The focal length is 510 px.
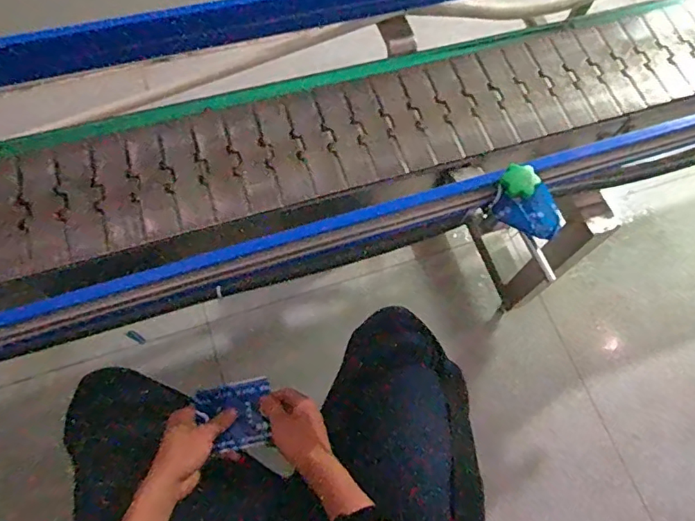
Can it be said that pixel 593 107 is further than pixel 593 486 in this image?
No

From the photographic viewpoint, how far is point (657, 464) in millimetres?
1214

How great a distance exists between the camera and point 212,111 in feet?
2.088

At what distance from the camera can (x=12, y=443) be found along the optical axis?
1134mm

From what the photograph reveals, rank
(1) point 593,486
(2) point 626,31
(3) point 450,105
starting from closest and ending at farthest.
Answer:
(3) point 450,105 < (2) point 626,31 < (1) point 593,486

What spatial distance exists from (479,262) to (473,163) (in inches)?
26.69

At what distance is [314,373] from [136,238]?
2.327 ft

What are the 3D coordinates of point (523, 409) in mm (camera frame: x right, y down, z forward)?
(415, 352, 1203)

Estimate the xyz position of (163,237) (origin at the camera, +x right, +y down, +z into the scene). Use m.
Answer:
(-0.200, -0.026, 0.561)

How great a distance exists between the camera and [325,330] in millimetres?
1209

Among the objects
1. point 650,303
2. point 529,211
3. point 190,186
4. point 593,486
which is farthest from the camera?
point 650,303

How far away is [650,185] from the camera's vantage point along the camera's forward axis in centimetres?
142.1

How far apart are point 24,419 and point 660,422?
146.6cm

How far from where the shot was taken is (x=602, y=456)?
1108 mm

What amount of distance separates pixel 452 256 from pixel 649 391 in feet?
1.895

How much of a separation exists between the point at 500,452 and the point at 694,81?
2.839ft

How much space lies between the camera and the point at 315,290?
123.5 cm

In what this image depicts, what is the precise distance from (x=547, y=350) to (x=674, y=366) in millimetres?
315

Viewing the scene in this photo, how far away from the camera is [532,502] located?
111.5 cm

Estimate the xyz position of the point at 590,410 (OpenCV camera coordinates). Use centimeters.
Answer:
(53.8, 33.3, 112.8)

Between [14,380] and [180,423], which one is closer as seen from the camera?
[180,423]

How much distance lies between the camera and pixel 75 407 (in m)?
0.739

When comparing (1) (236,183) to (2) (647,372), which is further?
(2) (647,372)
